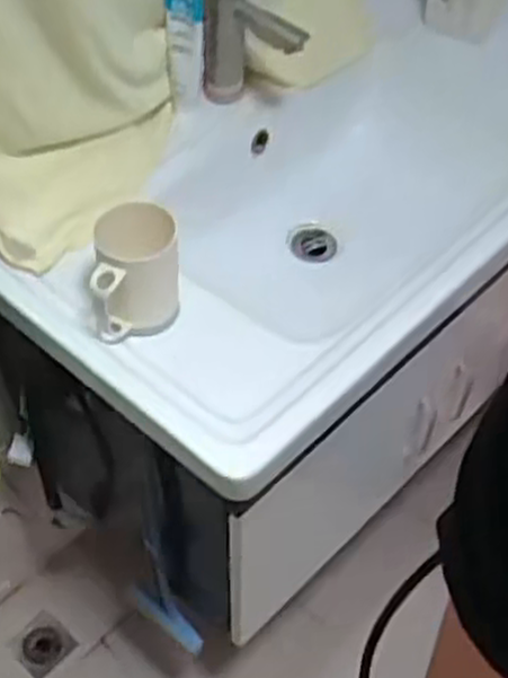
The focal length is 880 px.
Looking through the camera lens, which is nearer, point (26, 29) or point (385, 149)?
point (26, 29)

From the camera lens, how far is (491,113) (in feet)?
3.83

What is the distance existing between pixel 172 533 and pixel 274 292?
40.7 cm

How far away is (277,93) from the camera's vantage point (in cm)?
110.4

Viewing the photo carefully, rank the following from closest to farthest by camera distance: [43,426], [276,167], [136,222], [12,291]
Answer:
1. [136,222]
2. [12,291]
3. [276,167]
4. [43,426]

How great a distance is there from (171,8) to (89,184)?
0.635 feet

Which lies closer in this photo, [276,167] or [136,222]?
[136,222]

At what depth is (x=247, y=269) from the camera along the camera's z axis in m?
1.10

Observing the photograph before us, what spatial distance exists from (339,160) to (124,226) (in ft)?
1.32

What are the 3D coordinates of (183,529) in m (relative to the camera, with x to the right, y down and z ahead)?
(-0.106, 0.284, 1.284)

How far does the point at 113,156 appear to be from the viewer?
3.291 ft

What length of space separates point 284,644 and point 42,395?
0.57 meters

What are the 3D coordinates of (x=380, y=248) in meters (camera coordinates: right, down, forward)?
(0.160, -0.110, 1.172)

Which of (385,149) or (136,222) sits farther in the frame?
(385,149)

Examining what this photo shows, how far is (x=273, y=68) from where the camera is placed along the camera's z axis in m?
1.11

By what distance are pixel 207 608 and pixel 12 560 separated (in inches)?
15.99

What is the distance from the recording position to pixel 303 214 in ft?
3.74

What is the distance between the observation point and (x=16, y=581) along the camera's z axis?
4.824ft

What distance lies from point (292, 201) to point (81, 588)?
0.84 m

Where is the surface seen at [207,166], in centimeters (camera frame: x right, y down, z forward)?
(-5.5, -19.2, 105.0)

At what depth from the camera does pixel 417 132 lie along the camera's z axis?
1.18m

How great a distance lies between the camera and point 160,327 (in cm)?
88.9

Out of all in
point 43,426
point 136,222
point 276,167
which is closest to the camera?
point 136,222
